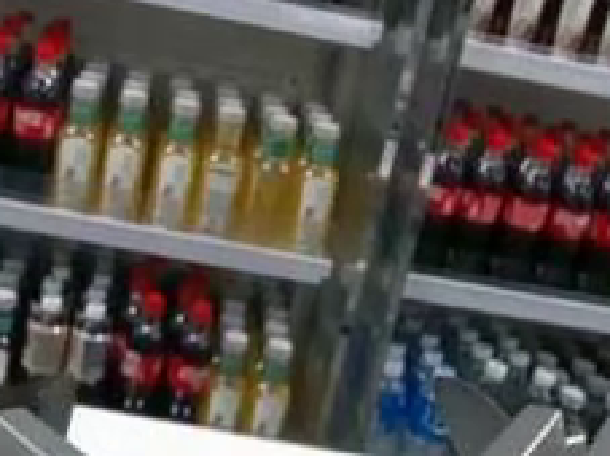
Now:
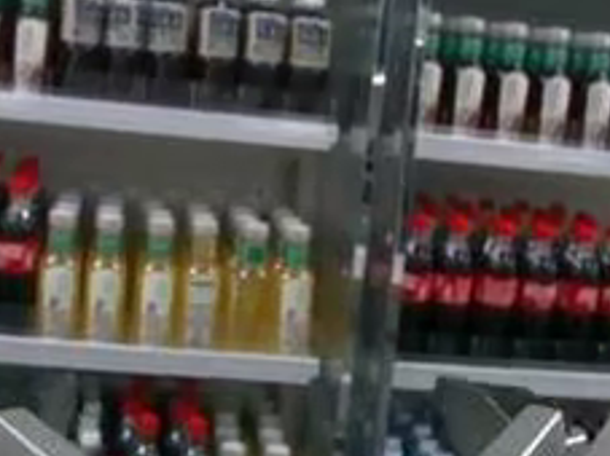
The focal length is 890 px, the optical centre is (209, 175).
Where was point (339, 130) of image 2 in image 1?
[385, 27]
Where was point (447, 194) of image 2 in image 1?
[490, 105]
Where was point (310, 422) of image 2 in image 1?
[317, 319]
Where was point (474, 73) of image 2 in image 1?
out of view
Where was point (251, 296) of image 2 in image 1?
[270, 190]
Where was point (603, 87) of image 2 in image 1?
out of view
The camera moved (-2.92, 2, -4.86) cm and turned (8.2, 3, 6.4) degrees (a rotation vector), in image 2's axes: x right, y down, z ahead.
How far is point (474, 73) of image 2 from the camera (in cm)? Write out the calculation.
In image 1: out of view, so can't triangulate
Depth by eye ≈ 142.9 cm
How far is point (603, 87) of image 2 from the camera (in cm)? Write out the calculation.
In image 1: out of view, so can't triangulate
Depth by eye ≈ 145.7 cm
